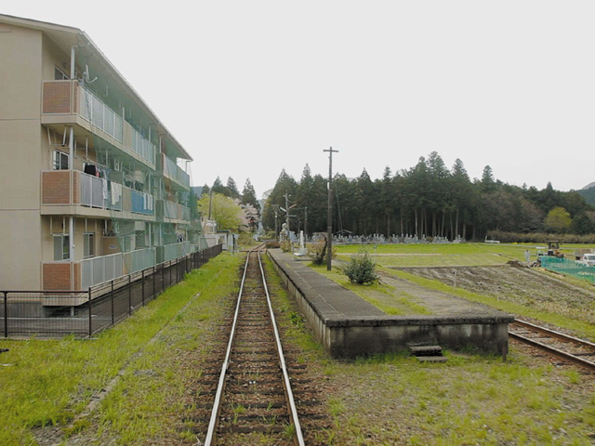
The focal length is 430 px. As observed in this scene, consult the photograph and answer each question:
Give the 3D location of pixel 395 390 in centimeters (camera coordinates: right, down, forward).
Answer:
(143, 244, 620)

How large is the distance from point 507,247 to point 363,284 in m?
63.2

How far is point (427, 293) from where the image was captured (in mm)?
14668

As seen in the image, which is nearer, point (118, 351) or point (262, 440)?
point (262, 440)

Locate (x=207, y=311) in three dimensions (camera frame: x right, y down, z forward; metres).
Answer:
(-2.69, 2.66, 12.79)

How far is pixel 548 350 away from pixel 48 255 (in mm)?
13320

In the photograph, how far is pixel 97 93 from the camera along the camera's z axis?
1649cm

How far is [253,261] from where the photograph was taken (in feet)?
119

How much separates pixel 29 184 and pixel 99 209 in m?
2.34

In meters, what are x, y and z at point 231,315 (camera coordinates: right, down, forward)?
(-1.90, 2.64, 12.20)

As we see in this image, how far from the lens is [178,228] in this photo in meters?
33.2

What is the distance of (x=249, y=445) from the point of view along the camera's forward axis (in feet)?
15.2

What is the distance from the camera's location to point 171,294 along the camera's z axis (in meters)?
16.0

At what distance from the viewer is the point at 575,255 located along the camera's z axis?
52.2 metres

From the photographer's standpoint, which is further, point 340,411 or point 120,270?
point 120,270

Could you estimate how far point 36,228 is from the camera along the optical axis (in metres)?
12.5

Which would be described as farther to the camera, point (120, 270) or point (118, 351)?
point (120, 270)

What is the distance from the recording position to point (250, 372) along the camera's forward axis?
7085 millimetres

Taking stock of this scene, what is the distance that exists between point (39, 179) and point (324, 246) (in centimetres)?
1703

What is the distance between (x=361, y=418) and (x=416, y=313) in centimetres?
508

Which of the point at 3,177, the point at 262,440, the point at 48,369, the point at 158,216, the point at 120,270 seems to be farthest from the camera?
the point at 158,216

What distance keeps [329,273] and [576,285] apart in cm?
1985

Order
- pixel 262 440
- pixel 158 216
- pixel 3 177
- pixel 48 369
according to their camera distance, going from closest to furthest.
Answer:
pixel 262 440
pixel 48 369
pixel 3 177
pixel 158 216
